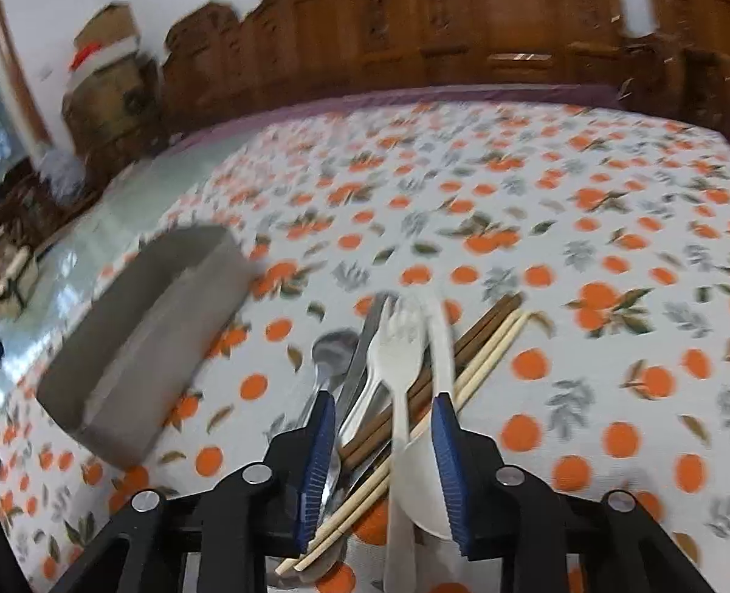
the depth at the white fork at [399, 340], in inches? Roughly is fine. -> The depth is 8 inches.
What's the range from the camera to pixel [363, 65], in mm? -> Its depth is about 1162 millimetres.
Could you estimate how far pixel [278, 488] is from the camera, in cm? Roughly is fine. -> Close to 7 centimetres.
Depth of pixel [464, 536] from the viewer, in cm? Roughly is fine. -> The depth is 6 centimetres.
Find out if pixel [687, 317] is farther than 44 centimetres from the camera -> Nope.
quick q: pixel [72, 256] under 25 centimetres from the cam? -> Nope.
